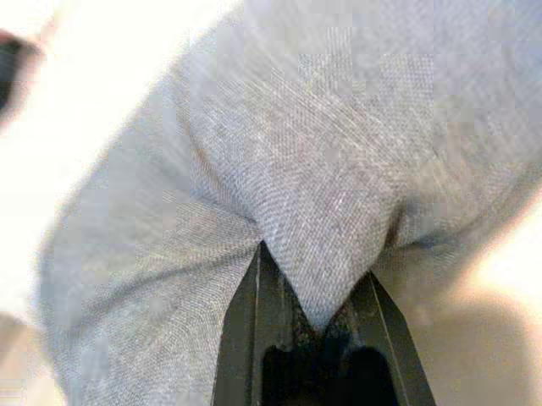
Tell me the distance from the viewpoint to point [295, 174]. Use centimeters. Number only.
7.3

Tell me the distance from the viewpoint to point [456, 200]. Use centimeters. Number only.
7.6

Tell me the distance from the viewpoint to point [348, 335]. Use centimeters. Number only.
6.4

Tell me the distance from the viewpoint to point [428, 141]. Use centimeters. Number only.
7.5

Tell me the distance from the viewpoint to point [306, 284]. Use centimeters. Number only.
6.8

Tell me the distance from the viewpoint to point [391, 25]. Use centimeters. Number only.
8.7

